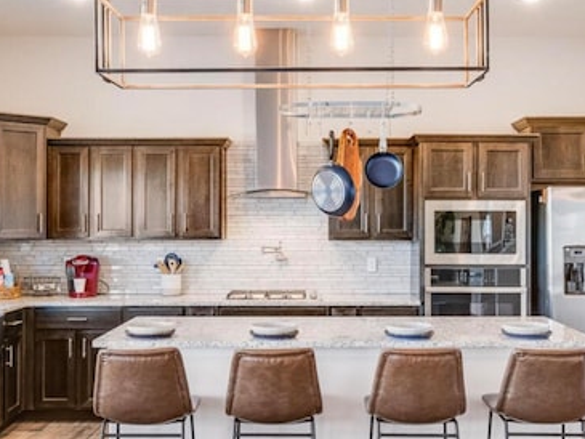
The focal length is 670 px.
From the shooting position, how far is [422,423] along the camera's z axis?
304 cm

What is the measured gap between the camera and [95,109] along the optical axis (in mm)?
5933

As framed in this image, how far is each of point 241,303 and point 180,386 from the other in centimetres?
213

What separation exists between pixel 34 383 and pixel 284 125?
279cm

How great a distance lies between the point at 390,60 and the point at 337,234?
1.58 meters

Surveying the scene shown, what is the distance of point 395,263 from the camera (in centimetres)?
581

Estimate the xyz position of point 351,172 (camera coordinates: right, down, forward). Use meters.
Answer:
(0.31, -0.25, 3.51)

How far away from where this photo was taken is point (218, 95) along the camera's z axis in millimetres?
5883

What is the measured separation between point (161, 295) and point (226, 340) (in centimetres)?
245

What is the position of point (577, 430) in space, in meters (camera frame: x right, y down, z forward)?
(1.55, 1.15, 3.64)

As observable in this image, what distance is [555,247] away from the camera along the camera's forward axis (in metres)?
4.99

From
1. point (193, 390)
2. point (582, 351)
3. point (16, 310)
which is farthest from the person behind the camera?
point (16, 310)

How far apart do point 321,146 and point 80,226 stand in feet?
6.90

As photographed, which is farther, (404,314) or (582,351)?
(404,314)

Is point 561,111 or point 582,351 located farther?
point 561,111

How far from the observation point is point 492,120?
5.78 meters

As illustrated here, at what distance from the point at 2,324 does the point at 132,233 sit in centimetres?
121

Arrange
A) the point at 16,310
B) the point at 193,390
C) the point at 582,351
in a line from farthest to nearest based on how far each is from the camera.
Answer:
the point at 16,310
the point at 193,390
the point at 582,351

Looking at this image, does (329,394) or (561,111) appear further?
(561,111)

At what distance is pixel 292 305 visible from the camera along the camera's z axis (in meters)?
5.21

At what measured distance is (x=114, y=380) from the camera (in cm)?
303

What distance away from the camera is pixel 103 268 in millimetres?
5920

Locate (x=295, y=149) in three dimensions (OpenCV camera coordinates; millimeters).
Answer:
(29, -577, 5569)
